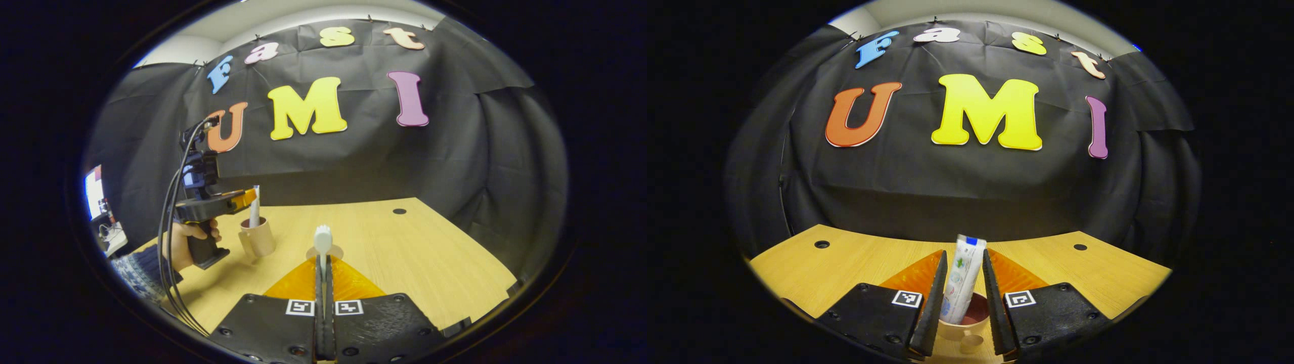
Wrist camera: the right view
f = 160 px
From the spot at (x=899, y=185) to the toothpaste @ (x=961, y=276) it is 413 millimetres.
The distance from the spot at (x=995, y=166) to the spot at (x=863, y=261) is 485 millimetres.
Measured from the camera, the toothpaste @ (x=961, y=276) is 108 millimetres away.
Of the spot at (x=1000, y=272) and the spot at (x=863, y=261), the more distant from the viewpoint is the spot at (x=863, y=261).
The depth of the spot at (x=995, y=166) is 472 millimetres.
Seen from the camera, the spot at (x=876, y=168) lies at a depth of 440 millimetres.
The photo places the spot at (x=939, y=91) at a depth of 444 millimetres.
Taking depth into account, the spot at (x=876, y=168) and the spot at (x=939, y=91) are 346 millimetres apart.
